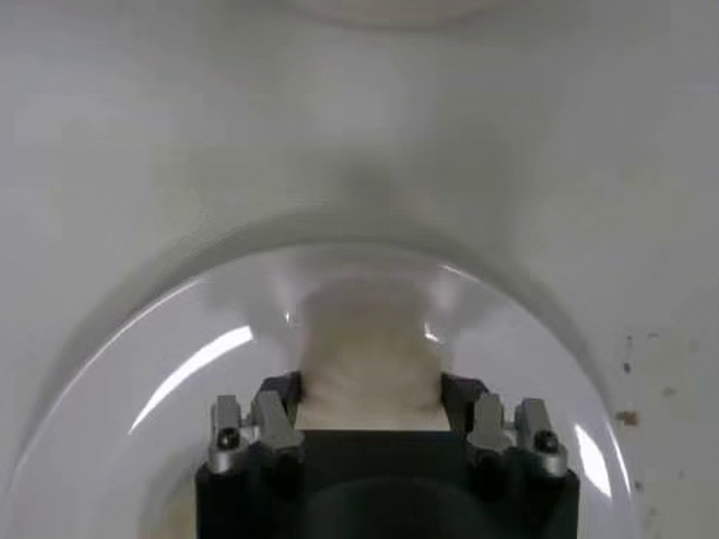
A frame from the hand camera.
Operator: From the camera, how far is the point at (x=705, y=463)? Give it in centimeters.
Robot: About 29.5cm from the camera.
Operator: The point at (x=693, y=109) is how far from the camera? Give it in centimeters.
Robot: Its depth is about 31.3cm.
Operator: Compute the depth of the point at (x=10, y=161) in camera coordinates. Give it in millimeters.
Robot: The camera is 247mm from the point at (x=10, y=161).
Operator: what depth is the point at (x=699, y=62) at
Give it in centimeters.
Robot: It's about 31.7cm away.
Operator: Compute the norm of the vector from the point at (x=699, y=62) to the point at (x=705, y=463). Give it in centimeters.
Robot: About 25.2cm.
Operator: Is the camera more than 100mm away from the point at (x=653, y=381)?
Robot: yes
